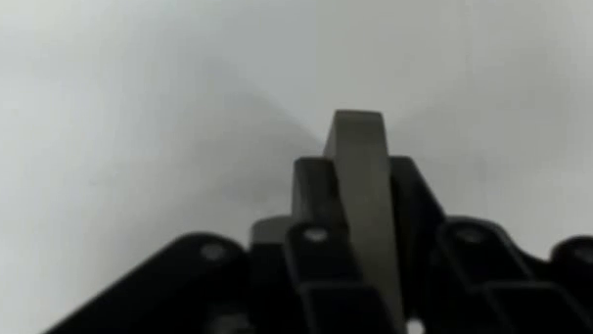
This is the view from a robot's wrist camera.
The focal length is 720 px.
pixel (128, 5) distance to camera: 22 centimeters
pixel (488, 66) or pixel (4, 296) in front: pixel (4, 296)
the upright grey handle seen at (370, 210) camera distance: 15 centimeters
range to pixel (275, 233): 15 centimeters
